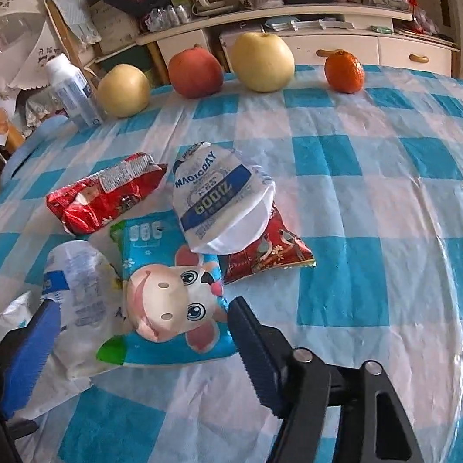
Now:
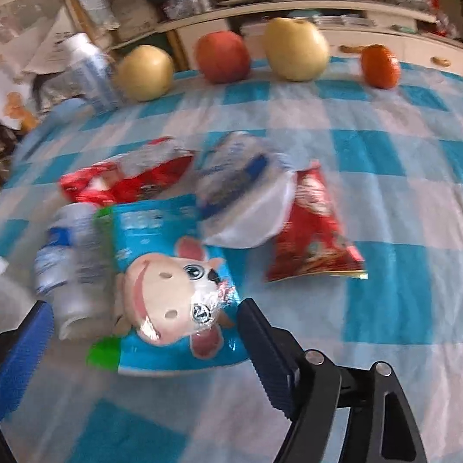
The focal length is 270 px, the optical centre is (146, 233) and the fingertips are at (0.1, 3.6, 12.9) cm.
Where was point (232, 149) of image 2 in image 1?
[204, 160]
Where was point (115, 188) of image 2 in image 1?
[95, 202]
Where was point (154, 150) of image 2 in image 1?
[130, 166]
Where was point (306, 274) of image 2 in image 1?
[261, 271]
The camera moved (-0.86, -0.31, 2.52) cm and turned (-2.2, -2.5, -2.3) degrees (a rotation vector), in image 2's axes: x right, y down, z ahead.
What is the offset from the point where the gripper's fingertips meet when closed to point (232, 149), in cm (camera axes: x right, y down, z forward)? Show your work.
In image 1: (204, 160)
Lens distortion: too large to triangulate
Depth by eye ≈ 14.5 cm
Right of the camera ≈ 5.0 cm
Down from the camera ≈ -4.9 cm
From the fingertips = (right, down, depth) - fingertips = (5.0, -4.9, 14.5) - (0.1, 3.6, 12.9) = (4.9, -8.5, 1.6) cm
Between the fingers? no
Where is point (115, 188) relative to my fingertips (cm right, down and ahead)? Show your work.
In image 1: (95, 202)
Lens distortion: small
With the camera's turn undone = (95, 202) rotated by (2.2, 2.5, 2.3) degrees = (108, 190)
Disparity in x = 108 - 115 = -7 px, too small to triangulate
Depth by eye ≈ 20.5 cm
Right of the camera = (x - centre x) * depth / focal length = (115 - 146) * 20.5 / 270 = -2.4 cm
Down from the camera = (y - centre y) * depth / focal length = (188 - 233) * 20.5 / 270 = -3.4 cm
From the fingertips = (right, down, depth) - fingertips = (-2.4, -3.4, 20.5) - (0.1, 3.6, 12.9) = (-2.5, -7.0, 7.6) cm
Between the fingers? no
